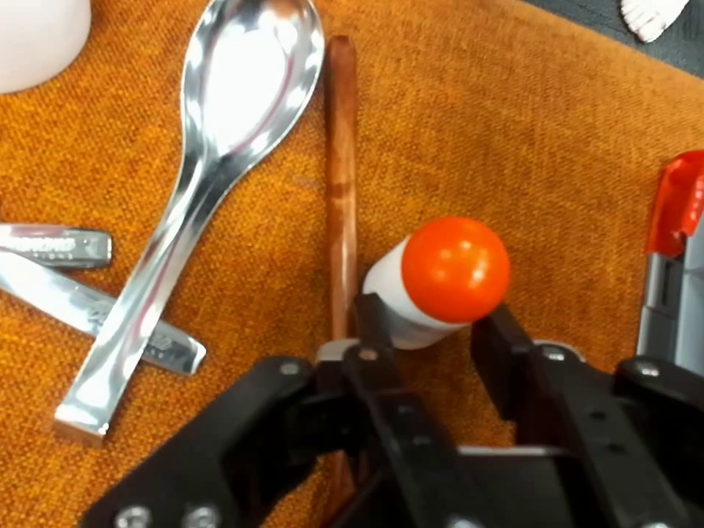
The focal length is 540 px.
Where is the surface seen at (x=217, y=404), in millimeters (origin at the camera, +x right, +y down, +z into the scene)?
(-27, 28, 106)

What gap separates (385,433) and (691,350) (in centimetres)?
15.4

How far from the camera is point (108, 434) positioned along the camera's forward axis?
163mm

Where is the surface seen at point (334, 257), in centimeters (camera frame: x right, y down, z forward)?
(-0.6, -0.2, 18.8)

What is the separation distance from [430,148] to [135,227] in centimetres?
11.7

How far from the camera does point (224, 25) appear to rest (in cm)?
17.6

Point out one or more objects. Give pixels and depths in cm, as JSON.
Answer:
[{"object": "reddish-brown stick", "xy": [340, 169], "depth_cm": 19.5}, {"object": "bottle", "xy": [435, 287], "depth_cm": 14.0}, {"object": "shiny spoon", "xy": [209, 164], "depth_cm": 18.6}, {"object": "short silver handle", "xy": [75, 247], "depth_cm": 17.2}, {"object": "orange counter", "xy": [277, 243], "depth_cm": 19.2}]

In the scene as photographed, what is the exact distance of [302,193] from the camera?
200 millimetres

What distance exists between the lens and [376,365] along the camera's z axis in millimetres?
123

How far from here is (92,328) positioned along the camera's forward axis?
0.533 ft

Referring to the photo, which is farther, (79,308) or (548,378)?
(79,308)

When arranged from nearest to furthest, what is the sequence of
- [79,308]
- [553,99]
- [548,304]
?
[79,308]
[548,304]
[553,99]

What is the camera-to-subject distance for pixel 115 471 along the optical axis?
16.0 centimetres

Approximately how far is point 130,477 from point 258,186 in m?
0.127

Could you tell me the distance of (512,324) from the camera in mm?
148

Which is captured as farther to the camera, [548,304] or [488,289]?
[548,304]

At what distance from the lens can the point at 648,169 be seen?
0.799ft
